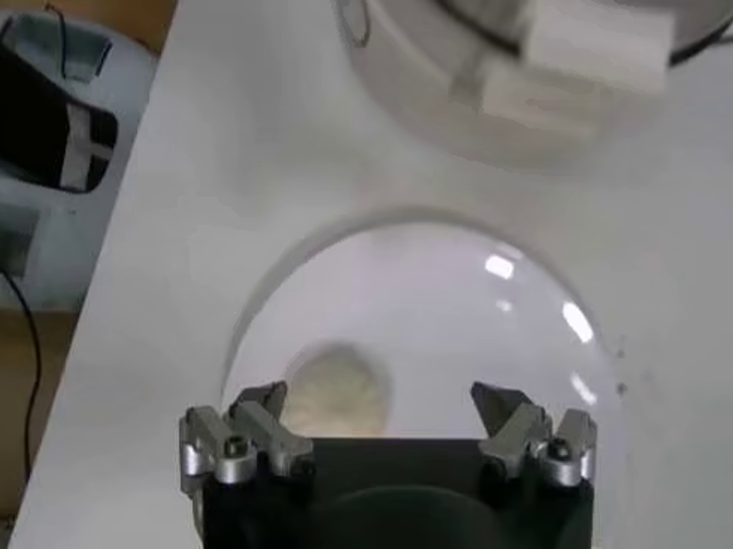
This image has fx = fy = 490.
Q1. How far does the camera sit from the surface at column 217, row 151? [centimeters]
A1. Relative to the camera, the surface at column 217, row 151 sits at a depth of 40.4 centimeters.

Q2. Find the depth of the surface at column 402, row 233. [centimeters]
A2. The distance between the lens and the surface at column 402, row 233 is 39.2 centimeters.

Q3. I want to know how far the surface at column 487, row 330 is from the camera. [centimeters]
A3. In camera coordinates, the surface at column 487, row 330 has a depth of 40.4 centimeters.

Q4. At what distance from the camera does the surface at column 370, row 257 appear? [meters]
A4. From the lens, the surface at column 370, row 257 is about 0.388 meters away.

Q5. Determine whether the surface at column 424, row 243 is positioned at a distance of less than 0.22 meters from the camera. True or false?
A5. false

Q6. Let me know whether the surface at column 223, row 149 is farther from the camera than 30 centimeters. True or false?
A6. true

